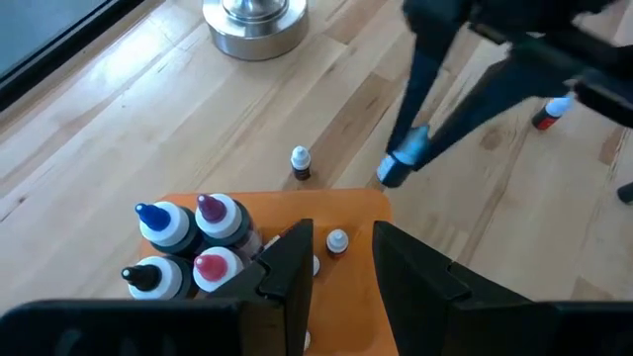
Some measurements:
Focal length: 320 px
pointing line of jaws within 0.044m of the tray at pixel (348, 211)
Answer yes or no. No.
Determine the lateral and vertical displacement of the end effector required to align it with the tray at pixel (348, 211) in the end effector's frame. 0.018m to the right; 0.079m down.
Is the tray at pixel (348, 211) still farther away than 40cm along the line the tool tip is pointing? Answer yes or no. No.
